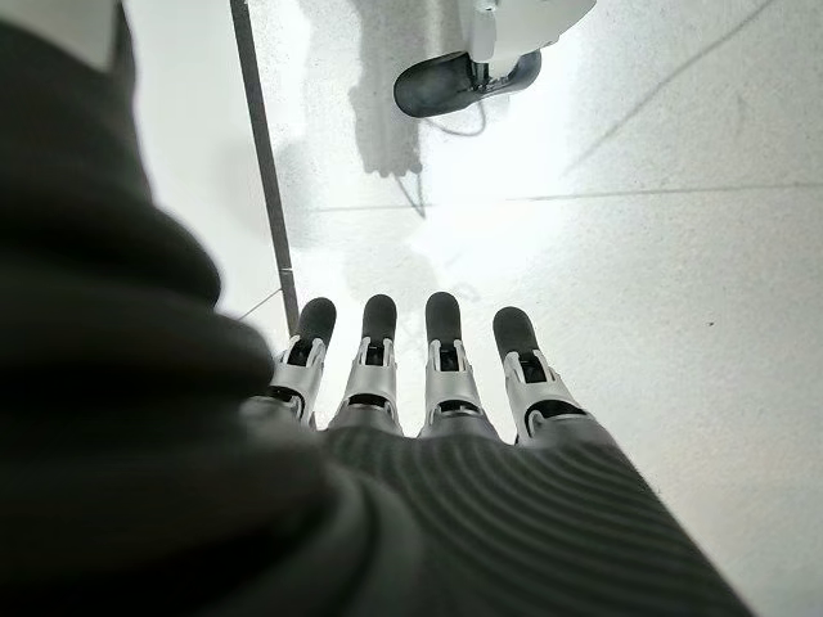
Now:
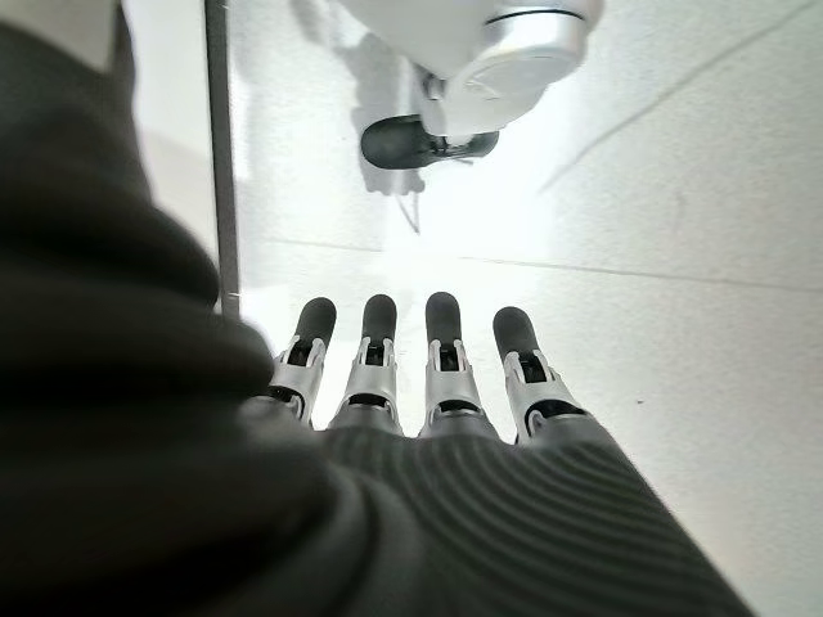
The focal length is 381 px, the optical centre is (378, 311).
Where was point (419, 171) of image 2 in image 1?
[459, 114]
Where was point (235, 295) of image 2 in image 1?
[289, 269]
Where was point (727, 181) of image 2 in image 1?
[787, 79]
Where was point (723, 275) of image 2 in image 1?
[792, 179]
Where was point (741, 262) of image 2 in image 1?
[809, 164]
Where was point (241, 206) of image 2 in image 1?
[281, 179]
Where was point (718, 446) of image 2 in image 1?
[795, 359]
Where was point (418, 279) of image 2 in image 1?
[467, 228]
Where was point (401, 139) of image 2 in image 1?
[438, 80]
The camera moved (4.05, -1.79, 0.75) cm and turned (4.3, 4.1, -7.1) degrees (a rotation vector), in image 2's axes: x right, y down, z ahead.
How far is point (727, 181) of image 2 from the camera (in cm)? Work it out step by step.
Match in image 1: (787, 79)
Lens distortion: too large to triangulate
Estimated depth ~ 46.5 cm
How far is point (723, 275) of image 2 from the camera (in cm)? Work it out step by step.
Match in image 1: (792, 179)
Lens distortion: too large to triangulate
Estimated depth ~ 49.0 cm
